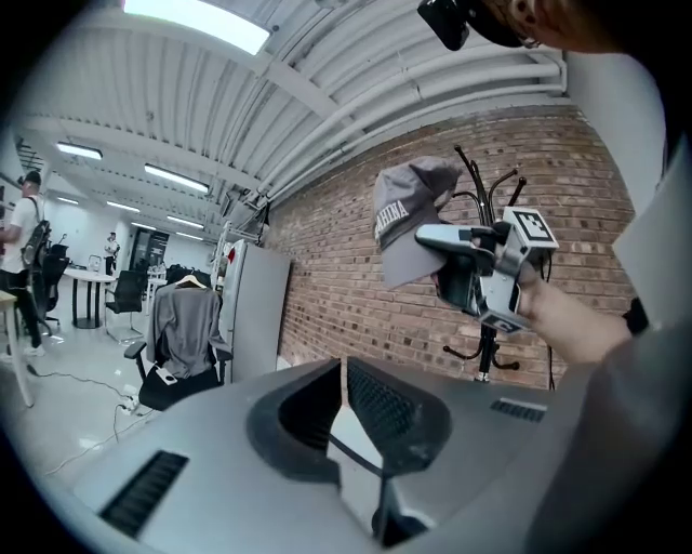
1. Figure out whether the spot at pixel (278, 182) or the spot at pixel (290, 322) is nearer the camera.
The spot at pixel (290, 322).
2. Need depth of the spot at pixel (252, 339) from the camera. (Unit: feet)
4.7 ft.
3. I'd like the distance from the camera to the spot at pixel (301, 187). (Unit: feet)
7.1 ft.
